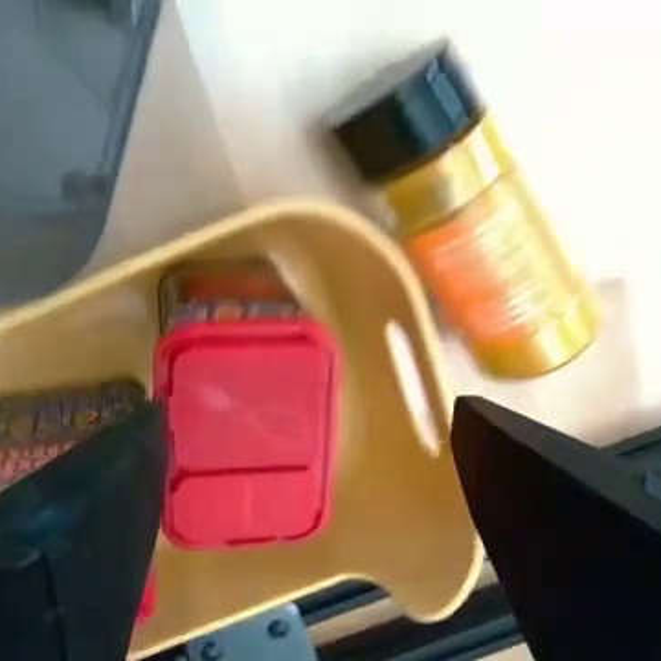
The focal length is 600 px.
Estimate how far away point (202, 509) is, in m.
0.164
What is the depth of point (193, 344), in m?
0.150
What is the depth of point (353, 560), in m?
0.216
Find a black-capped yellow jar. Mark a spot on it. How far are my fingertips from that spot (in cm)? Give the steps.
Where the fingertips would meet: at (304, 432), depth ≈ 10.9 cm
Black-capped yellow jar: at (480, 219), depth ≈ 18.6 cm
Ahead = object depth - fingertip depth = 18.6 - 10.9 = 7.7 cm
Right of the fingertips ≈ 6.3 cm
Down from the fingertips ≈ -5.4 cm
Straight-line distance = sqrt(ahead^2 + right^2 + down^2) = sqrt(7.7^2 + 6.3^2 + (-5.4)^2) = 11.3 cm
